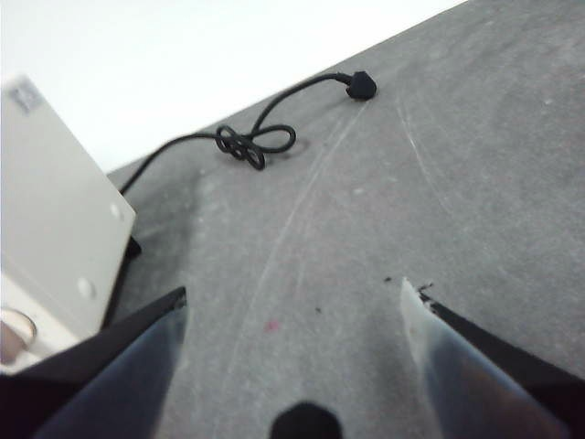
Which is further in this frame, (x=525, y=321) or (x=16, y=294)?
(x=16, y=294)

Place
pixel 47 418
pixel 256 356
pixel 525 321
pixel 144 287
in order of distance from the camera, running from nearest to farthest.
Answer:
pixel 47 418 → pixel 525 321 → pixel 256 356 → pixel 144 287

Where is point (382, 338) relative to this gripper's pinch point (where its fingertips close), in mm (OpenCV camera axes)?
(50, 47, 115)

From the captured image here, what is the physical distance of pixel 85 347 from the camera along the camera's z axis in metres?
0.087

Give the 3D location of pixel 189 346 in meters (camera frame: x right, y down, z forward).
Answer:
(-0.083, 0.096, 0.311)

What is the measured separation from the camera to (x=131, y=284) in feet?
1.355

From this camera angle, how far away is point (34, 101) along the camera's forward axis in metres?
0.366

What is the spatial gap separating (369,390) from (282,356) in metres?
0.065

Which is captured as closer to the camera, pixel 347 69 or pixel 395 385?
pixel 395 385

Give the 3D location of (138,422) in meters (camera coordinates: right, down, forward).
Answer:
(-0.037, 0.047, 0.095)

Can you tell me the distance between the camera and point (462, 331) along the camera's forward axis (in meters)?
0.099

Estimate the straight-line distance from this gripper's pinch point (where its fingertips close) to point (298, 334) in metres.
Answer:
0.154

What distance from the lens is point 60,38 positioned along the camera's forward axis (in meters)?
0.617

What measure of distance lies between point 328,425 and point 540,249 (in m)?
0.164

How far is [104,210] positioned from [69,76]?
36.7 centimetres

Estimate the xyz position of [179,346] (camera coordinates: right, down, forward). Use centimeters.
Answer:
(-3.4, 3.6, 11.6)

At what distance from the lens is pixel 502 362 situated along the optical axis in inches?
3.35

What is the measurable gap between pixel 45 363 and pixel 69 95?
70.0 cm

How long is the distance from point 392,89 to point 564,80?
0.645 feet

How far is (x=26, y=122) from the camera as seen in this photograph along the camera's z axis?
34.4cm

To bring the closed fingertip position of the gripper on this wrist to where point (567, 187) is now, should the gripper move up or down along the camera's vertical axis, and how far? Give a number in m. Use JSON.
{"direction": "up", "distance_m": 0.047}

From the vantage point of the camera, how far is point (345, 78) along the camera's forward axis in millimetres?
535

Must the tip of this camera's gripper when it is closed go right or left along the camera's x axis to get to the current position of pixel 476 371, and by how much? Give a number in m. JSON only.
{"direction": "right", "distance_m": 0.038}

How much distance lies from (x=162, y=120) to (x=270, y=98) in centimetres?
19.0

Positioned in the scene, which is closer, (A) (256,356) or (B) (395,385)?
(B) (395,385)

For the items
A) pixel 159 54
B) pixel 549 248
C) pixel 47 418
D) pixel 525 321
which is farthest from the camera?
pixel 159 54

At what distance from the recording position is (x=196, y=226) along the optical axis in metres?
0.457
